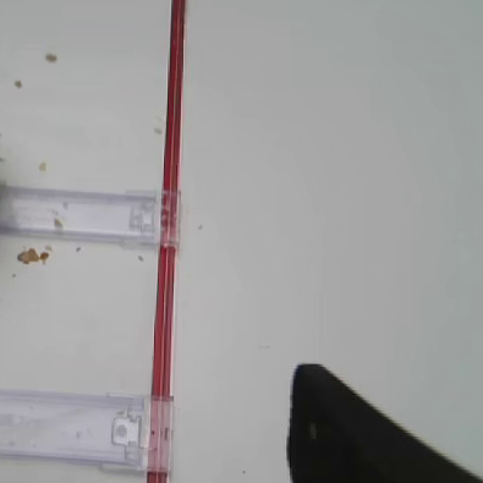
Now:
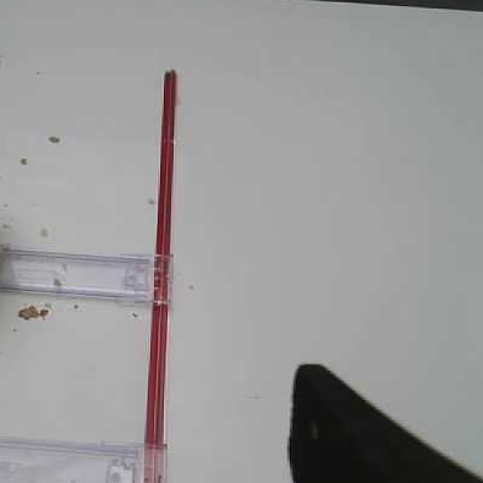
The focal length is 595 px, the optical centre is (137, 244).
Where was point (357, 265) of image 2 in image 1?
[381, 201]
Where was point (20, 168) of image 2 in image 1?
[14, 91]
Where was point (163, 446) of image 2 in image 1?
[170, 399]
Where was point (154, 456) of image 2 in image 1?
[161, 409]
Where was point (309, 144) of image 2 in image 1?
[335, 61]
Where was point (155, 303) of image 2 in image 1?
[162, 246]
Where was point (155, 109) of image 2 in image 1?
[164, 21]
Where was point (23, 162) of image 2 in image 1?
[18, 84]
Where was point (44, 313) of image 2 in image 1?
[45, 257]
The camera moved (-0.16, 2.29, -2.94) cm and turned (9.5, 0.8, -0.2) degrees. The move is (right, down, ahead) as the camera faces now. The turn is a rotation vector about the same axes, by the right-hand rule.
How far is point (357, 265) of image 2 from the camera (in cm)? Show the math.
Same point in image 1: (381, 201)
Lens distortion: small
With the camera's turn undone = (381, 201) rotated by (-9.5, -0.8, 0.2) degrees = (372, 301)
Parallax in y = 301 - 265 = 36 px
Pixels from centre = 301 - 244 = 57 px
Depth = (focal length · move down - pixels from centre · move ahead) / parallax = (595 · 2.29 - 57 · (-2.94)) / 36 = (1362.55 - (-167.58)) / 36 = 1530.13 / 36 = 42.5 cm
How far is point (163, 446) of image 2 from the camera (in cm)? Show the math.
Same point in image 1: (170, 399)
Lens distortion: small
With the camera's turn undone = (170, 399) rotated by (-9.5, -0.8, 0.2) degrees = (163, 510)
Parallax in y = 510 - 446 = 64 px
Pixels from centre = 510 - 244 = 266 px
Depth = (focal length · move down - pixels from centre · move ahead) / parallax = (595 · 2.29 - 266 · (-2.94)) / 64 = (1362.55 - (-782.04)) / 64 = 2144.59 / 64 = 33.5 cm
